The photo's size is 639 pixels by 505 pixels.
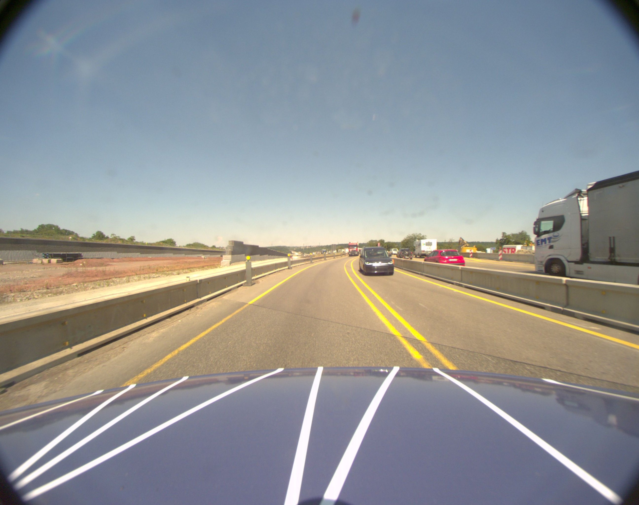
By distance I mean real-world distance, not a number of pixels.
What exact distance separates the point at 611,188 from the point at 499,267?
38.9 feet

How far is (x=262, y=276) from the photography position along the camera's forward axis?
1505 centimetres

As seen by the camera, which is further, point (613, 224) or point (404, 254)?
point (404, 254)

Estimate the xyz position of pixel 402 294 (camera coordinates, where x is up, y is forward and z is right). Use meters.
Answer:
(-1.49, 8.52, 3.09)

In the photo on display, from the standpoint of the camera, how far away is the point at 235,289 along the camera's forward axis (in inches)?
399

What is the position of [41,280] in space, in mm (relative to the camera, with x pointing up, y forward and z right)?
(-2391, 21346, -26539)

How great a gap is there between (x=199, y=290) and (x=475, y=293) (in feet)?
30.9

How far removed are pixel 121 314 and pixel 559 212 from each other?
16.4 metres

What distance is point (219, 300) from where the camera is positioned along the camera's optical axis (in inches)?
328

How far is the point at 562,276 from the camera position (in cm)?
1024

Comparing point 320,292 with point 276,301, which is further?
point 320,292

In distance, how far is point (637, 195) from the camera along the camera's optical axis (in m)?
7.43

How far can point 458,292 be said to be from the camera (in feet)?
28.4

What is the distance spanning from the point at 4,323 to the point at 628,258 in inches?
770

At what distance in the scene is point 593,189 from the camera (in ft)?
29.1

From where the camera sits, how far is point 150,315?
5142mm

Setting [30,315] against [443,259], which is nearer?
[30,315]

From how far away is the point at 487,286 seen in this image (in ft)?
24.4

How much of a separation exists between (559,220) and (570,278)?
268 centimetres

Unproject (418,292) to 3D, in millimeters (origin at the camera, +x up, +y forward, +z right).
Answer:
(-1466, 8721, 3811)

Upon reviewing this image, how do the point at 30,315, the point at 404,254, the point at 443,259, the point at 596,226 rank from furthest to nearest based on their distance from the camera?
the point at 404,254, the point at 443,259, the point at 596,226, the point at 30,315

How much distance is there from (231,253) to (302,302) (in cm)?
4008

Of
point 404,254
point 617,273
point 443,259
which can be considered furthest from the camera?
point 404,254
